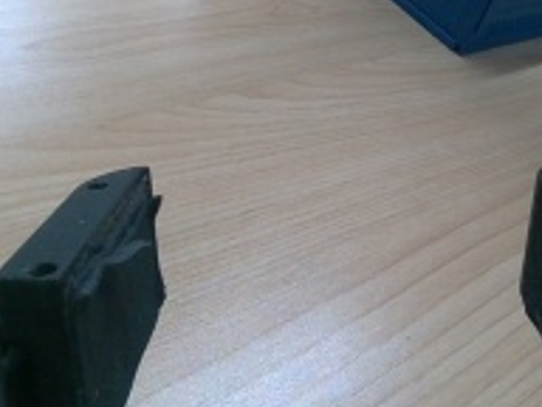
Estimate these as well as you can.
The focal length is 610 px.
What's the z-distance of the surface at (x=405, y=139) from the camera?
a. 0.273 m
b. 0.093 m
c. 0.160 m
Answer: a.
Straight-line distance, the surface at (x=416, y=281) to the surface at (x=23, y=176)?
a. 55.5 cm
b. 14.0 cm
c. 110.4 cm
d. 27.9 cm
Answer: b.
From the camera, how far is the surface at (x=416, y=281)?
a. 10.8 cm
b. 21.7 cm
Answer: b.
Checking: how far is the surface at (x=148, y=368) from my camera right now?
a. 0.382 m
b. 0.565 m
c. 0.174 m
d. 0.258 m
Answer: c.
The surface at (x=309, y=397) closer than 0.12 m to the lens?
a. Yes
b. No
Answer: b.
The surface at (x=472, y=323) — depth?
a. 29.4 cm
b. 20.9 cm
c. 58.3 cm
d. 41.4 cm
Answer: b.
